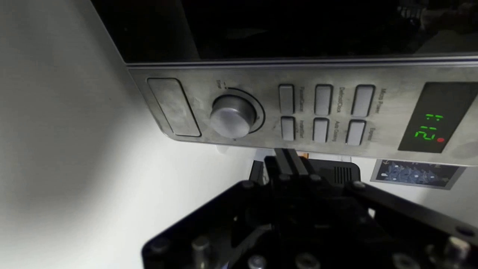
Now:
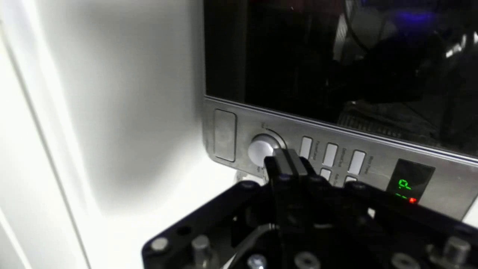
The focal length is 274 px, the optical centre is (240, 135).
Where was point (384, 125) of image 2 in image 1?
[399, 39]
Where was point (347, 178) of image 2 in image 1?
[352, 124]
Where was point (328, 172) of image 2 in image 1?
[325, 123]
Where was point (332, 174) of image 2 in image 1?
[330, 123]
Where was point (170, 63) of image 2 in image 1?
[41, 35]
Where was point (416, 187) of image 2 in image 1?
[453, 113]
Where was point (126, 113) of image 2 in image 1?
[0, 145]
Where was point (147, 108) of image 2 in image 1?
[37, 121]
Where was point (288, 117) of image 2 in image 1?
[250, 64]
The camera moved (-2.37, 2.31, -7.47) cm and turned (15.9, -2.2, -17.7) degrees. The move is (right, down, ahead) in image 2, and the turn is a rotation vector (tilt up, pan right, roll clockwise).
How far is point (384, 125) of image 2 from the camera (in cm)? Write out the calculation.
Match in image 1: (399, 39)
Lens distortion: small
Corrected for the turn = (399, 39) rotated by (-15.9, 2.2, 17.7) degrees = (418, 169)
Shift in y = 169 - 125 = 44 px
Pixels from centre = 169 - 135 = 34 px
Depth = (focal length * move down - pixels from centre * move ahead) / shift = (274 * 2.31 - 34 * (-7.47)) / 44 = (632.94 - (-253.98)) / 44 = 886.92 / 44 = 20.2 cm
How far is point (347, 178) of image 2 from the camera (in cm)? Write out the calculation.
Match in image 1: (352, 124)
Lens distortion: small
Corrected for the turn = (352, 124) rotated by (-15.9, 2.2, 17.7) degrees = (356, 240)
Shift in y = 240 - 178 = 62 px
Pixels from centre = 240 - 135 = 105 px
Depth = (focal length * move down - pixels from centre * move ahead) / shift = (274 * 2.31 - 105 * (-7.47)) / 62 = (632.94 - (-784.35)) / 62 = 1417.29 / 62 = 22.9 cm
